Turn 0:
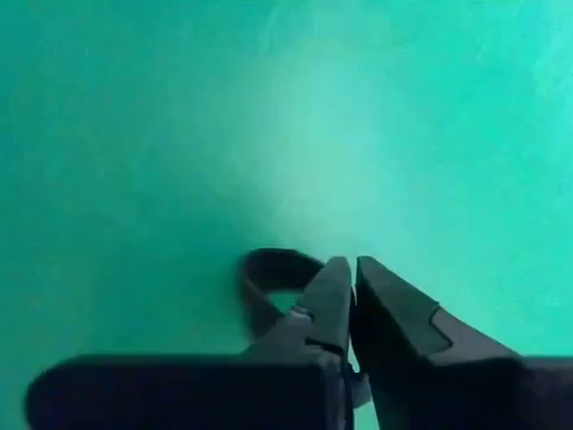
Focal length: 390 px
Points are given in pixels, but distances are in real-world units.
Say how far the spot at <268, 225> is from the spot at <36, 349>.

3.2 inches

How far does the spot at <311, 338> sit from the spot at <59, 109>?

4.6 inches

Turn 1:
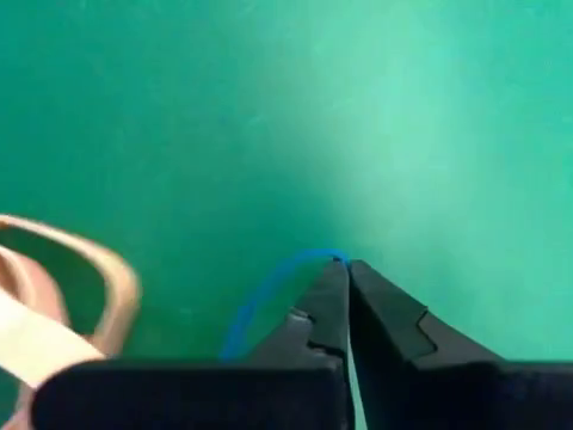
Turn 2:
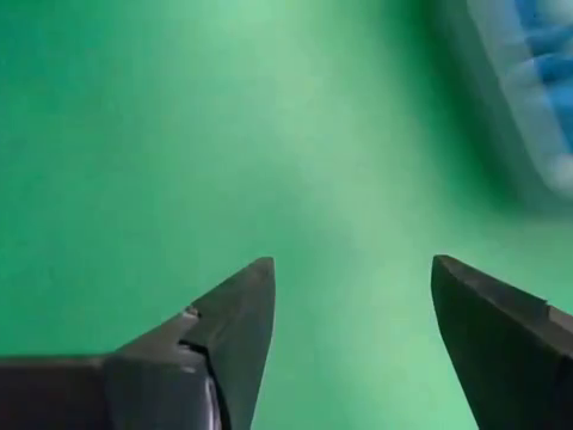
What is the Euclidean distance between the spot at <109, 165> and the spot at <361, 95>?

6.8 inches

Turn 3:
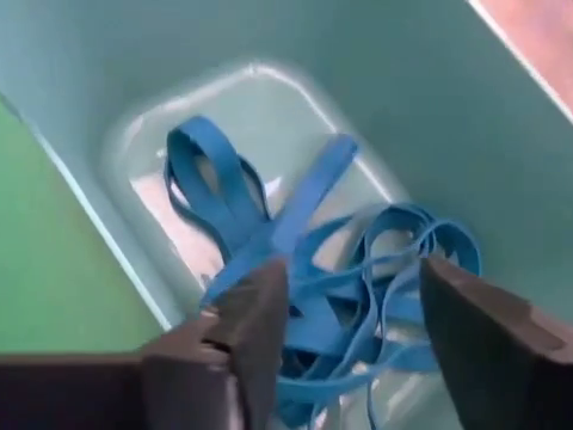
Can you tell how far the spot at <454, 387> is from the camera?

3.3 inches

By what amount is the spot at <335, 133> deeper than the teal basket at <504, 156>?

2.7 inches

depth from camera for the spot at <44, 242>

8.6 inches

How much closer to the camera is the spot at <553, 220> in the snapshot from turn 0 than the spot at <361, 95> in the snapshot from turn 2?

4.0 inches

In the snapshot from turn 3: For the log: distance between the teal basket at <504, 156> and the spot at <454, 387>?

6.4 inches

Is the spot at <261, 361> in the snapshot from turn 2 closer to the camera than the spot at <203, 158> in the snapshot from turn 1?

Yes

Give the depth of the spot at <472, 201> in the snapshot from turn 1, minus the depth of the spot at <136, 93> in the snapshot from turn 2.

-5.0 inches

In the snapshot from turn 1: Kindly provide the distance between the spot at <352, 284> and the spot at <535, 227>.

3.3 inches

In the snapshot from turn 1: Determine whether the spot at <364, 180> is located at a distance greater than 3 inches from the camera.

Yes

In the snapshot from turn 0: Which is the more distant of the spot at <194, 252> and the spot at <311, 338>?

The spot at <194, 252>

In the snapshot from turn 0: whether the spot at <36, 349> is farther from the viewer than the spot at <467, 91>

No

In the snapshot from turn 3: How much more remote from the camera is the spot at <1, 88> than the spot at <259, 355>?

2.3 inches

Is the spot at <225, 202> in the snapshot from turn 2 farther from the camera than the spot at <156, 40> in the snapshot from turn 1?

Yes

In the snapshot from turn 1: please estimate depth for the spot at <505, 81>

5.1 inches

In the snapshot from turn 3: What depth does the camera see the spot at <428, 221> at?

9.5 inches

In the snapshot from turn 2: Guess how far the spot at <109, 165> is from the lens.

10.2 inches

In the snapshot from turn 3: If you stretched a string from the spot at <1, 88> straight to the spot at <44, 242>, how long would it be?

4.2 inches

